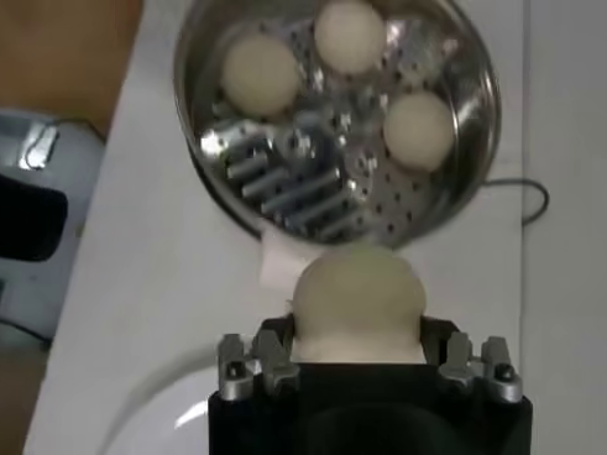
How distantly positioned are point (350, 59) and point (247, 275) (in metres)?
0.28

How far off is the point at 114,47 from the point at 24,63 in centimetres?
26.3

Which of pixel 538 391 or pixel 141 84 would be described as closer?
pixel 538 391

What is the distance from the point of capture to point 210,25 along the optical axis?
39.2 centimetres

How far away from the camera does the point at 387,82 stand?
1.436 ft

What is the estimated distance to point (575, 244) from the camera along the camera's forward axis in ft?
1.57

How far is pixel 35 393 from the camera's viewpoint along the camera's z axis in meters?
1.16

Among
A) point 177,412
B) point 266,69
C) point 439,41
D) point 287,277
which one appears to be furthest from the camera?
point 177,412

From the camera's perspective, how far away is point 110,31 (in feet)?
4.52

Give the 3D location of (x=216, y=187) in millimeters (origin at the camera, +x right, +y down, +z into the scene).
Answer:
(-68, -32, 328)

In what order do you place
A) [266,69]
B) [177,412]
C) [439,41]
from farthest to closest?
[177,412] → [439,41] → [266,69]

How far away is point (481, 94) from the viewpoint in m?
0.37

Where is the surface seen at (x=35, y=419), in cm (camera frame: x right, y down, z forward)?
(-29.4, 21.2, 46.8)

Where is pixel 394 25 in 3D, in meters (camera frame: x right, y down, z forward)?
(0.103, -0.227, 0.448)

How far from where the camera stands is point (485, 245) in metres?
0.57

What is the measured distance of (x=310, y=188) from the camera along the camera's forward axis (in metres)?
0.41

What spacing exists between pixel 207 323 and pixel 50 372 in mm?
177

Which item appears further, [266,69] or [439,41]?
[439,41]

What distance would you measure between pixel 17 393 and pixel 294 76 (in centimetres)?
123.0

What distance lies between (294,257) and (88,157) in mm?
909

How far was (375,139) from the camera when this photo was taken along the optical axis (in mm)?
422

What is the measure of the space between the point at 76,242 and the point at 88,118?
1.699 ft

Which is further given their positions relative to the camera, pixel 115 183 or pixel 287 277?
pixel 115 183
